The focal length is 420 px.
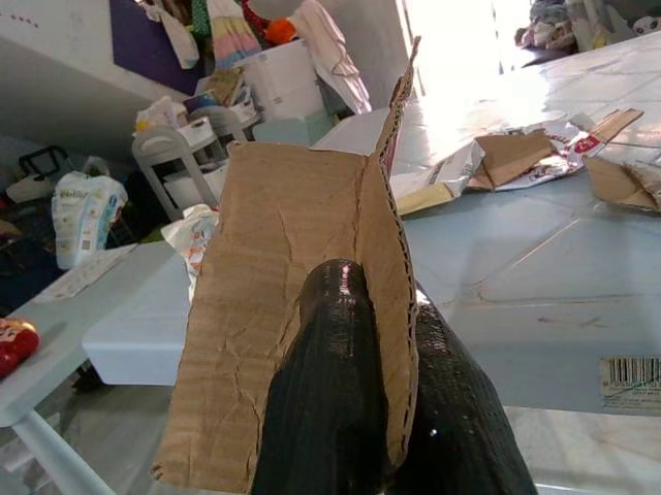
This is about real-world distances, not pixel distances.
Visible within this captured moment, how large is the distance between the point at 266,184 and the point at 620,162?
31.3cm

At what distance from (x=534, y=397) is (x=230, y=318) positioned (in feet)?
0.539

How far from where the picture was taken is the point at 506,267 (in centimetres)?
26.3

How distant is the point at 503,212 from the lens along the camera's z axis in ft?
1.068

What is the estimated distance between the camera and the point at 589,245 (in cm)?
25.5

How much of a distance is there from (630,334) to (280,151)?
17.6 centimetres

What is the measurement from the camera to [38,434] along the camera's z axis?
87.5cm

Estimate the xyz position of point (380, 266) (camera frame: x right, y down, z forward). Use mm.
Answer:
(9, 4, 82)

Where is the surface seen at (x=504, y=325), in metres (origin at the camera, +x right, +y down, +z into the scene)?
(0.090, 0.041, 0.219)

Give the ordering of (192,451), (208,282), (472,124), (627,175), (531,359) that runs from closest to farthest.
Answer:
1. (192,451)
2. (208,282)
3. (531,359)
4. (627,175)
5. (472,124)

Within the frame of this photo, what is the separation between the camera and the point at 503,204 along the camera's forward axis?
0.337 metres

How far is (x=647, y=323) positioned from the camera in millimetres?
192

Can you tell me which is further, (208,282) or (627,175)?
(627,175)

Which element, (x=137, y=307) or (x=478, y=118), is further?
(x=478, y=118)

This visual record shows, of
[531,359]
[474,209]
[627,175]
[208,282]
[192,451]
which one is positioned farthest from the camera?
[474,209]

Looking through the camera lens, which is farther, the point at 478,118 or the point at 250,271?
the point at 478,118

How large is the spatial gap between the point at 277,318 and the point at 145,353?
22.5cm

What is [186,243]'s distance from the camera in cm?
32.6

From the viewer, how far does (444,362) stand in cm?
6.6

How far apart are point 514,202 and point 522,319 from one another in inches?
5.66

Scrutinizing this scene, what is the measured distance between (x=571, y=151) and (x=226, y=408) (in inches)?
14.15

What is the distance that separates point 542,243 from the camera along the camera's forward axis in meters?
0.273

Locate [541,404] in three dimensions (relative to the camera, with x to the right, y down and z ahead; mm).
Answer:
(105, 80, 210)
